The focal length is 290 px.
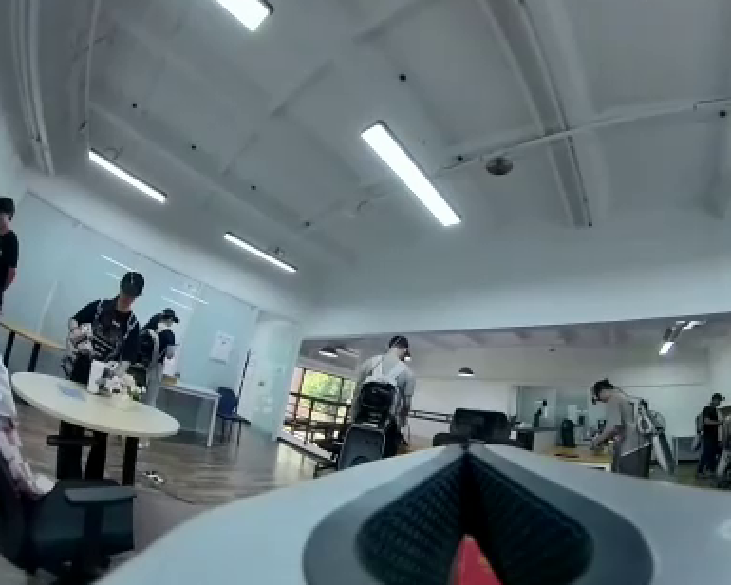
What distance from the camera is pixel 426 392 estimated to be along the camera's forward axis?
631.3 cm

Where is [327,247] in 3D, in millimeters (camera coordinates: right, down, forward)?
(-711, -819, 5440)

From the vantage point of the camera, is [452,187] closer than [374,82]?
No

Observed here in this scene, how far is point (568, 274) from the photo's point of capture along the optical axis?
2.674 m

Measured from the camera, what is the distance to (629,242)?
7.358 feet

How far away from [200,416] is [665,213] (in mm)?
6968

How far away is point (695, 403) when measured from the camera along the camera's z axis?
284.6 centimetres

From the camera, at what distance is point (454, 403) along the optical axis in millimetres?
5507

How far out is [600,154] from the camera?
6.473 ft

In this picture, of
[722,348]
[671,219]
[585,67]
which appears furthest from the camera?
[722,348]

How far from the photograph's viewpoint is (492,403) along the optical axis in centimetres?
471.4

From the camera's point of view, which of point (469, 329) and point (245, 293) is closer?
point (469, 329)

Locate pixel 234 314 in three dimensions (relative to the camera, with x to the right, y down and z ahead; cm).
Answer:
(-238.7, 37.0, 529.2)

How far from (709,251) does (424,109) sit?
10.805 ft

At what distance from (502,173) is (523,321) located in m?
1.782

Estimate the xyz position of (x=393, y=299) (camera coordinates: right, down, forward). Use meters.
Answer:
(0.445, 0.104, 4.610)

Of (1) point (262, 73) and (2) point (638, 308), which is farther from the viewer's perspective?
(1) point (262, 73)

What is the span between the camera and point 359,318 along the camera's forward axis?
5.035 m

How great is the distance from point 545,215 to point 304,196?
3499 mm

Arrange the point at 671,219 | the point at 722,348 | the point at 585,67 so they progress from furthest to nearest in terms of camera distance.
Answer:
the point at 722,348, the point at 671,219, the point at 585,67

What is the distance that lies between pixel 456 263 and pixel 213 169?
155.07 inches

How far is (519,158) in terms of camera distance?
8.307 ft

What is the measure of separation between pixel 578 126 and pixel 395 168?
159.7 centimetres
